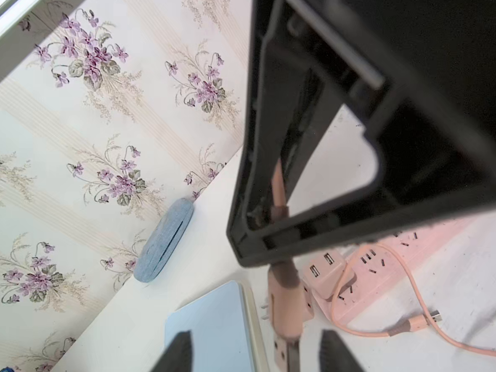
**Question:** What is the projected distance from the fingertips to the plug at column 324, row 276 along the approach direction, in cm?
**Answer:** About 14.2 cm along the axis.

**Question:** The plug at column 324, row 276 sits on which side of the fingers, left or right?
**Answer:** Pretty sure it's right.

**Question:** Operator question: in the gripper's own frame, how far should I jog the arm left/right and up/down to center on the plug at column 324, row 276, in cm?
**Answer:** Shift 6.5 cm to the right and 10.7 cm down.

